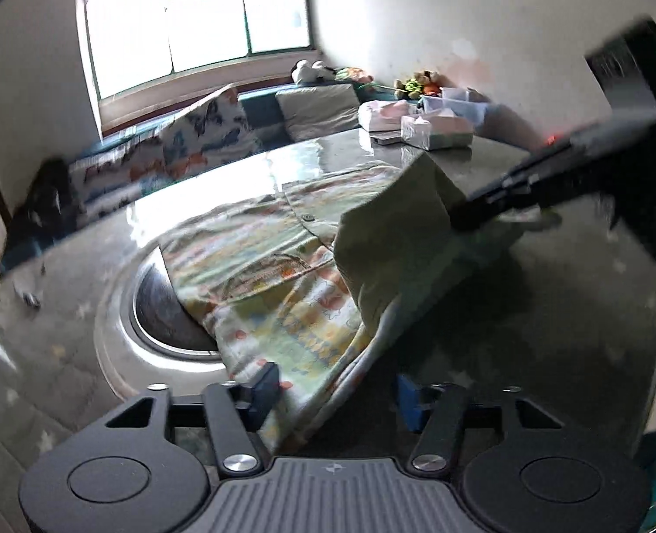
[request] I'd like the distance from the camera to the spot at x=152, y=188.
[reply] The distance between the lens and the spot at x=152, y=188 is 1501 mm.
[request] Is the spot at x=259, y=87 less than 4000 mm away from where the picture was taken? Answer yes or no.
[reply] yes
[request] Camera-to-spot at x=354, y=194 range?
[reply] The depth at the spot at x=354, y=194 is 396 mm.
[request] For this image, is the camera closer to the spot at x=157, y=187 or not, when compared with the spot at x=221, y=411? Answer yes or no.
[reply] no
